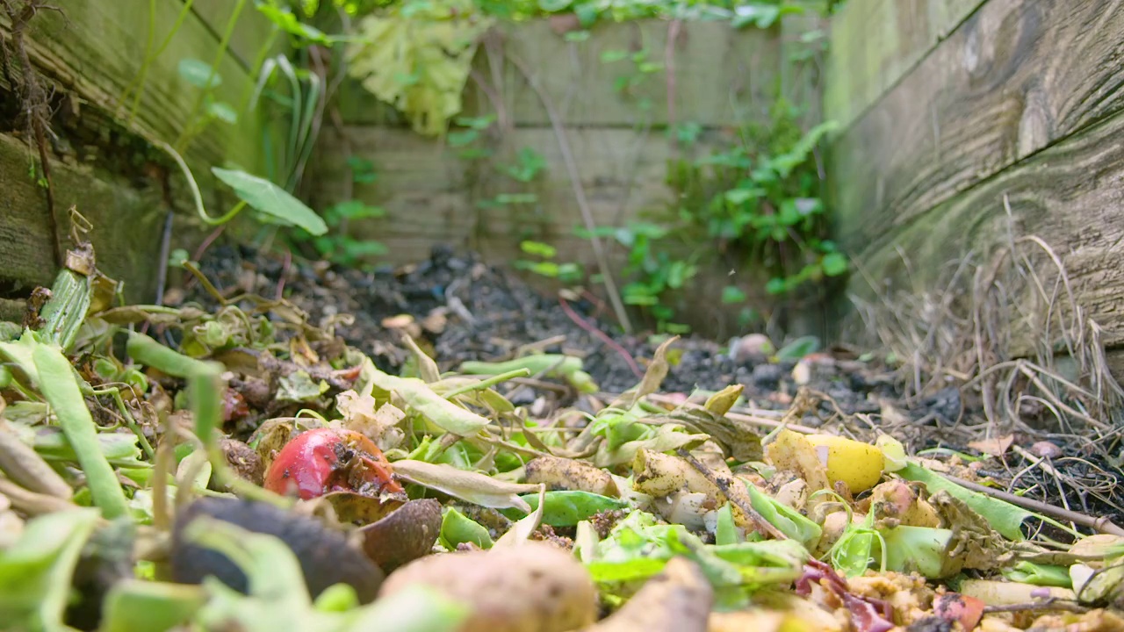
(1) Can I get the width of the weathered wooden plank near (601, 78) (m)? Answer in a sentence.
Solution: The weathered wooden plank near (601, 78) is approximately 0.15 m in width.
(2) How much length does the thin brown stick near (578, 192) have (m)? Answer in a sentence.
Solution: Tip to tip, the thin brown stick near (578, 192) measures about 0.45 m.
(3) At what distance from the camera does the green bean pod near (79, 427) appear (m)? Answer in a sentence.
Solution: The z-distance from the camera to the green bean pod near (79, 427) is 0.47 m.
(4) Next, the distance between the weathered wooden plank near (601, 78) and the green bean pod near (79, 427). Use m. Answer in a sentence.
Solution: The actual distance between the weathered wooden plank near (601, 78) and the green bean pod near (79, 427) is close to 0.96 m.
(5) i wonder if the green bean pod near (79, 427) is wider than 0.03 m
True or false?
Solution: false
